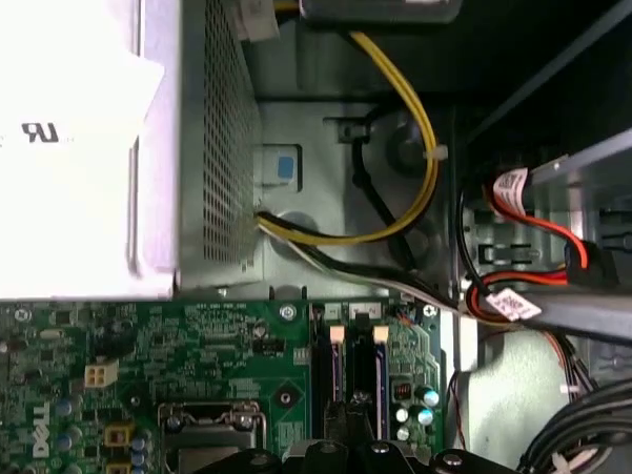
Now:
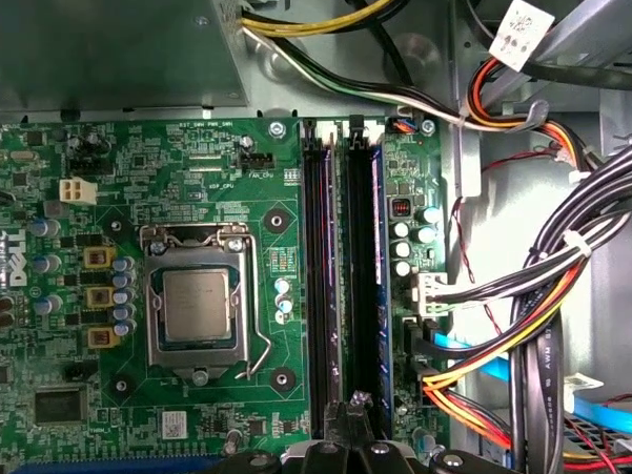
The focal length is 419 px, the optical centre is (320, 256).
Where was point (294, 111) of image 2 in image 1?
[304, 289]
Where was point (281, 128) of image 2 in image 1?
[291, 312]
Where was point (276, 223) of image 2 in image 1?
[284, 399]
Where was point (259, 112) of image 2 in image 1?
[271, 290]
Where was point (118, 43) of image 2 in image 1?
hidden
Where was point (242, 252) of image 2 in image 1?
[253, 430]
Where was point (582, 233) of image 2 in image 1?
[568, 459]
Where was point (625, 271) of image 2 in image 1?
hidden
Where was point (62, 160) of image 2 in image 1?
[87, 337]
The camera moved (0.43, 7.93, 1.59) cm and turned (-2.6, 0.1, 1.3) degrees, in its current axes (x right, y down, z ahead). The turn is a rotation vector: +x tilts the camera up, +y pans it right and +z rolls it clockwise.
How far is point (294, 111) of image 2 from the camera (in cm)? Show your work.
Match in image 1: (304, 289)
Lens distortion: small
Corrected for the turn = (304, 289) rotated by (2.6, -0.1, -1.3) degrees = (304, 270)
Parallax in y = 270 - 111 = 159 px
Pixels from centre = 270 - 256 = 14 px
Depth = (focal length · move down - pixels from centre · move ahead) / parallax = (419 · 7.93 - 14 · 1.59) / 159 = (3322.67 - 22.26) / 159 = 3300.41 / 159 = 20.8 cm
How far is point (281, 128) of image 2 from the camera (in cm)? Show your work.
Match in image 1: (291, 312)
Lens distortion: small
Corrected for the turn = (291, 312) rotated by (2.6, -0.1, -1.3) degrees = (291, 293)
Parallax in y = 293 - 128 = 165 px
Pixels from centre = 293 - 256 = 37 px
Depth = (focal length · move down - pixels from centre · move ahead) / parallax = (419 · 7.93 - 37 · 1.59) / 165 = (3322.67 - 58.83) / 165 = 3263.84 / 165 = 19.8 cm
